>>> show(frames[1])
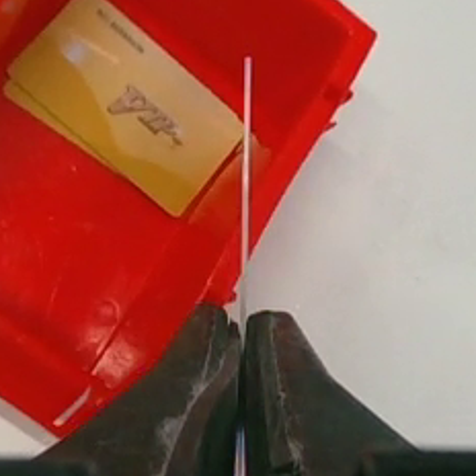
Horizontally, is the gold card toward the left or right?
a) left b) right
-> a
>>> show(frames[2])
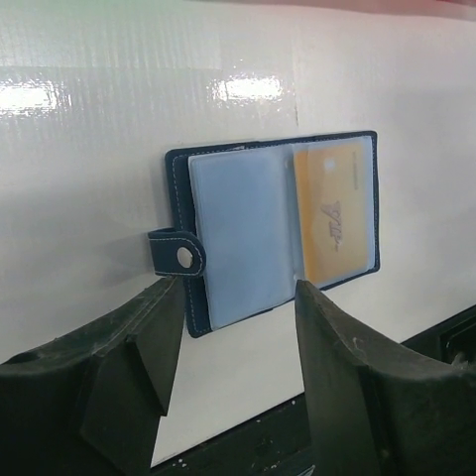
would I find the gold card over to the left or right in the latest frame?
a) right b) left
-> a
